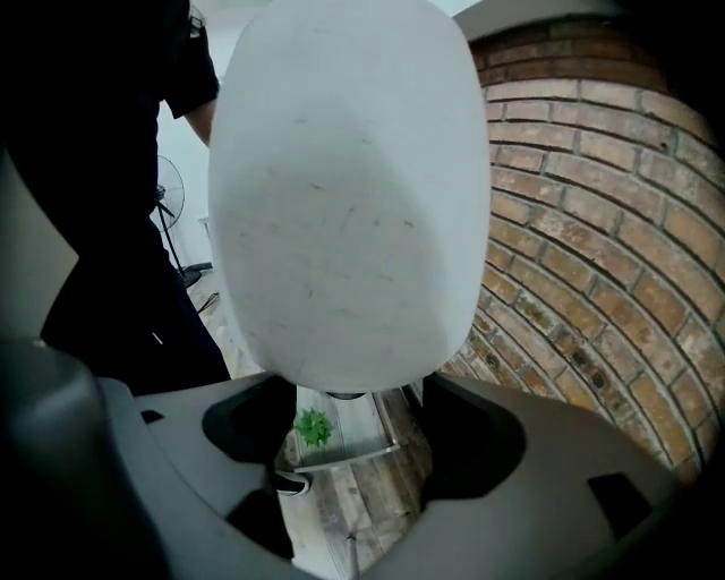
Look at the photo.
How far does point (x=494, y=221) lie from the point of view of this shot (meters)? 0.350 m
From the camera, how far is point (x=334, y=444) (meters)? 0.411 m
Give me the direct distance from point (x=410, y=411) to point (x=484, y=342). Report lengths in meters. 0.646 m
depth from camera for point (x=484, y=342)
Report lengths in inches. 16.3 in
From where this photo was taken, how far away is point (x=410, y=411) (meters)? 0.793 m
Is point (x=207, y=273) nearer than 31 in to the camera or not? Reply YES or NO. NO
